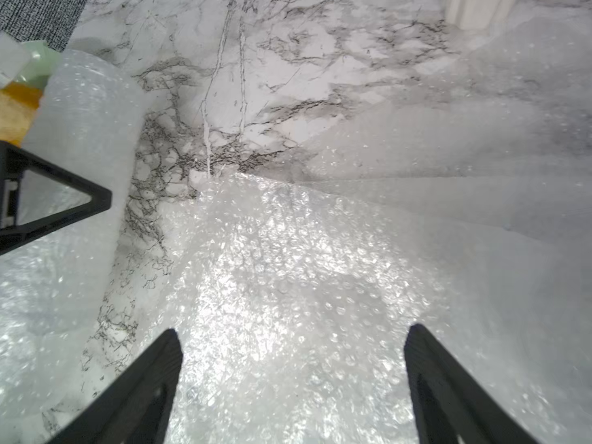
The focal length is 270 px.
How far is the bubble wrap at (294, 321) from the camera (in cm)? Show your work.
Real span ≈ 32.6 cm
Edges: (148, 299), (514, 354)
Span in pixels = √((514 − 148)² + (354 − 299)²) = 370 px
Depth = focal length × real span ÷ span in pixels = 270 × 32.6 ÷ 370 = 23.8 cm
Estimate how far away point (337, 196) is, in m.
0.262
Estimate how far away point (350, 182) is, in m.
0.261
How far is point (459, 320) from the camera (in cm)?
20.3
